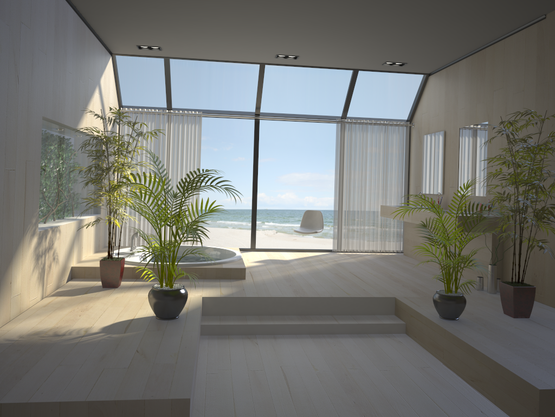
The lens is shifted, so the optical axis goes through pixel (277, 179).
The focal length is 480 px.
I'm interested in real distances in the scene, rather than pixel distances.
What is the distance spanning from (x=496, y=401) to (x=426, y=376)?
52 centimetres

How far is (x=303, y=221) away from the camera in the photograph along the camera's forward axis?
23.8 feet

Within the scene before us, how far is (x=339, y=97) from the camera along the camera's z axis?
17752 mm

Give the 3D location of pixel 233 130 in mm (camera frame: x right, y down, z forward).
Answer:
(-1624, -1822, 17644)

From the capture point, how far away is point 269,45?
594 cm

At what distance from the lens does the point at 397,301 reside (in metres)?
4.56

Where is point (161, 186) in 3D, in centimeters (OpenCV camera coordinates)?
(-86, 5, 356)

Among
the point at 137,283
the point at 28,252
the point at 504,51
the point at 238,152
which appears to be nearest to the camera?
the point at 28,252

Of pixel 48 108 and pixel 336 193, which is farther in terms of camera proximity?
pixel 336 193

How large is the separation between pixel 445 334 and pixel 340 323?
968 millimetres

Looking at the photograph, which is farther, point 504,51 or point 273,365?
point 504,51

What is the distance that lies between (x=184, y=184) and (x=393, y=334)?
2.29 meters

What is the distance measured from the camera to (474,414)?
281 centimetres

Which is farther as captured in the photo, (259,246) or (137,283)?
(259,246)

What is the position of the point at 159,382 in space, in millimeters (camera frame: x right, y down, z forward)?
(-615, 1051, 2491)

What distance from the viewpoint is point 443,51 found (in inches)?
234

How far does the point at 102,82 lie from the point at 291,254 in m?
3.57

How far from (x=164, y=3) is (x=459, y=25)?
3.01 meters

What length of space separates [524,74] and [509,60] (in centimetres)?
34

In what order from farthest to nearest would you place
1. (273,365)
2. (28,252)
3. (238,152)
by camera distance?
(238,152), (28,252), (273,365)

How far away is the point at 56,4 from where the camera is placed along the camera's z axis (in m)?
4.29

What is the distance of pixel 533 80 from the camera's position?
4775 millimetres

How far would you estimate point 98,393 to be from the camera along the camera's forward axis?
7.67 ft
